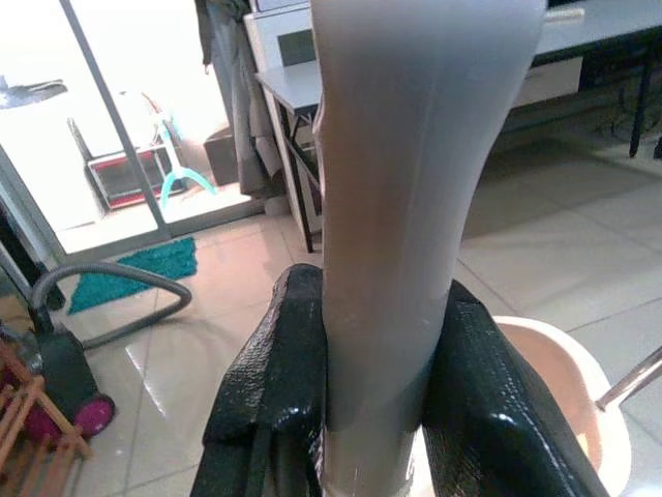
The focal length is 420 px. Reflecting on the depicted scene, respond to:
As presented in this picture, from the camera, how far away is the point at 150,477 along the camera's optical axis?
861mm

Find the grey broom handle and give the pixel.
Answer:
[398, 187]

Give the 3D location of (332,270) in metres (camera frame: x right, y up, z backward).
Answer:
(0.000, -0.003, -0.064)

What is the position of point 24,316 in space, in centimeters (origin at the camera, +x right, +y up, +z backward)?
(-76.4, -16.4, -102.5)

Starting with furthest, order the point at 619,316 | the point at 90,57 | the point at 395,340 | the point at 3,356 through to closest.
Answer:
the point at 90,57 > the point at 619,316 > the point at 3,356 > the point at 395,340

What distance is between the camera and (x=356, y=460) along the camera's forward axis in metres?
0.081

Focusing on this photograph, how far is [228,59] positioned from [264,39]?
315mm

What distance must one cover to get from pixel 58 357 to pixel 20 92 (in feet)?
3.191

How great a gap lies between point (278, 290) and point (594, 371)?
20.50 inches

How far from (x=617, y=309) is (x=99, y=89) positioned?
1.651m

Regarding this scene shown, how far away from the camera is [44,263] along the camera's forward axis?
1471 mm

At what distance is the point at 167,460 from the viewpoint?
2.909ft

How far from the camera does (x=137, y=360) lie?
3.733 feet

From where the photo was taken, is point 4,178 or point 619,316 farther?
point 4,178

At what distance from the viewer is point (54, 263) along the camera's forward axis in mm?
1529

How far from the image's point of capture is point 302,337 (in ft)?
0.206

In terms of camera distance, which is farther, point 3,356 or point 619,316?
point 619,316

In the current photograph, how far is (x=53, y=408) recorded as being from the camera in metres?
0.854
